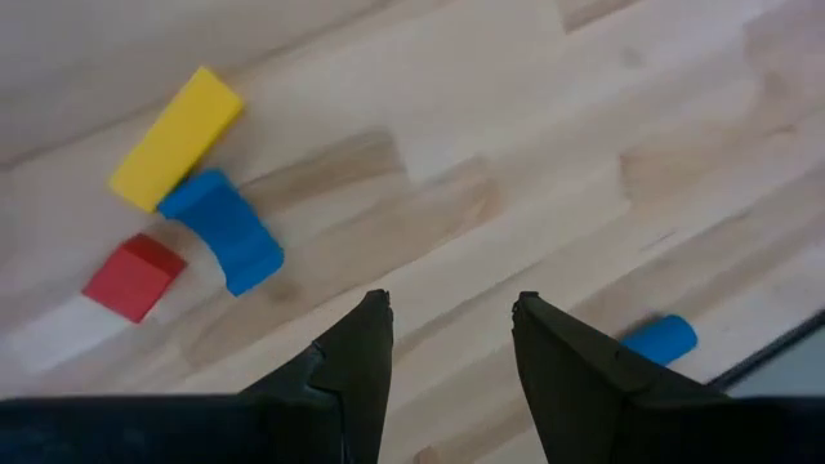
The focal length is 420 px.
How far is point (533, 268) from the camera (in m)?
0.293
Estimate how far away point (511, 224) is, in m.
0.280
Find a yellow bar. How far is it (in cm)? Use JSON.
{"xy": [174, 135], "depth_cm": 20.3}
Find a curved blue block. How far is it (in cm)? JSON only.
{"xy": [224, 231], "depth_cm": 22.0}
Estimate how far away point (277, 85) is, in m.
0.225
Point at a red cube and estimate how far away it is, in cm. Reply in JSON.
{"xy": [133, 276], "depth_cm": 19.9}
